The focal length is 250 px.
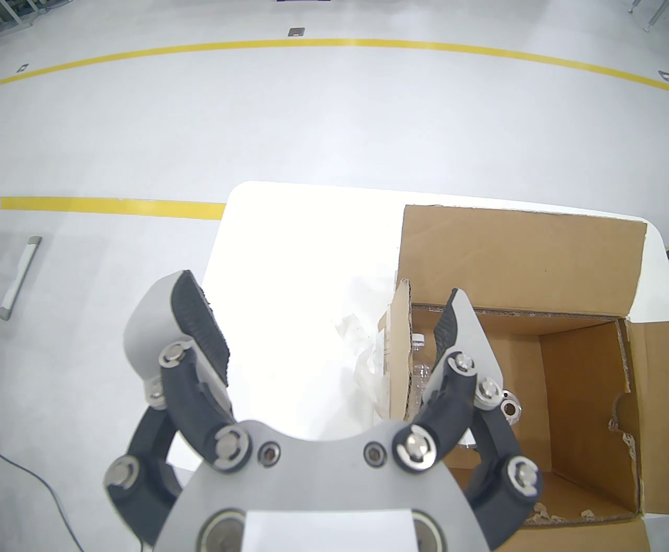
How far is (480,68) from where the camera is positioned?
150.4 cm

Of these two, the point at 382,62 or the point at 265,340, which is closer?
the point at 265,340

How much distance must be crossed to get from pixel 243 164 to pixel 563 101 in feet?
6.54

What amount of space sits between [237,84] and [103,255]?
4.335 feet

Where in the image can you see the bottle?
(418,360)

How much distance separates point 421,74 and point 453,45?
419 mm

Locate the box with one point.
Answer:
(575, 376)

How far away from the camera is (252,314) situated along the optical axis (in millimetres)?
486

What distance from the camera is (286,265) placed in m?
0.51

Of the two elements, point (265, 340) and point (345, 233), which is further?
point (345, 233)

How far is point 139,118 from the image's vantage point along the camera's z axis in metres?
1.53

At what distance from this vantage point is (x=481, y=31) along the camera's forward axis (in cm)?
162.8

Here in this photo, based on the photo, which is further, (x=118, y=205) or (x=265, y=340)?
(x=118, y=205)

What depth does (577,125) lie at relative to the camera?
4.387ft

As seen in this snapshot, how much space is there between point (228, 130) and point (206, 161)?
0.24 meters

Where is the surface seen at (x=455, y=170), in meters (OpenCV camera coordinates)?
(0.678, -0.559, 1.276)

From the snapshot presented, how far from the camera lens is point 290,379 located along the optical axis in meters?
0.45

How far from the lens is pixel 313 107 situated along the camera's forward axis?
146.2 cm

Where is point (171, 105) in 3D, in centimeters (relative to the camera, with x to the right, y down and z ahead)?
(-100.1, -111.8, 154.5)
